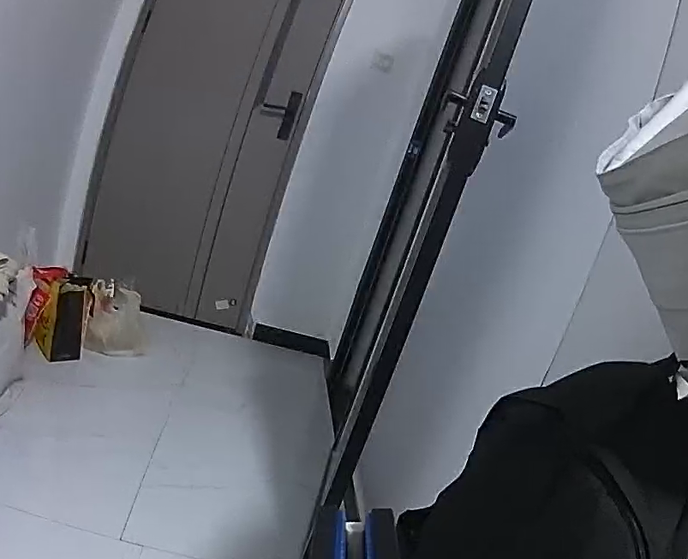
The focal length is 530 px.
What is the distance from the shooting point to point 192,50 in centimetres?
207.9

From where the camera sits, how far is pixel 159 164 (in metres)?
2.180

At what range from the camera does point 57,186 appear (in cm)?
196.1

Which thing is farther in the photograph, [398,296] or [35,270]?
[35,270]

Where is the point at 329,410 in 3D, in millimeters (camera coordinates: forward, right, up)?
(1866, -53, -471)

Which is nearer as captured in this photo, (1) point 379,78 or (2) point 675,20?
(2) point 675,20

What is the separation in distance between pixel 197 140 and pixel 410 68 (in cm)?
95.3

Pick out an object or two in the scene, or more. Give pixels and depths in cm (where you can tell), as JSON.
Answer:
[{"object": "grey door", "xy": [224, 138], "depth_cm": 218.2}, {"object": "black-framed glass door", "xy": [421, 258]}, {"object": "black backpack", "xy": [575, 514], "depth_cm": 31.0}]

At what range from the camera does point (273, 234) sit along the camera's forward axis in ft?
7.526

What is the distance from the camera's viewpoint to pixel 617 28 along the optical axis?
2.271 feet

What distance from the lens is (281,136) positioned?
220.3cm

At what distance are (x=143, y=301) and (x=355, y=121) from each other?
4.040ft

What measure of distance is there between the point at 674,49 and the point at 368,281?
163.5cm

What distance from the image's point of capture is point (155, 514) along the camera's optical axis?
1.051m

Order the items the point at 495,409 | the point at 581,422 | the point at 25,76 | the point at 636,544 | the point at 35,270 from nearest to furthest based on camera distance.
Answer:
the point at 636,544 → the point at 581,422 → the point at 495,409 → the point at 25,76 → the point at 35,270

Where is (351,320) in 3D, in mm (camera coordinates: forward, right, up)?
(2172, 32, -169)

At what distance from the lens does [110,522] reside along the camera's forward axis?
0.970 m

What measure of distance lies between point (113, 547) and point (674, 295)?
1.066 meters
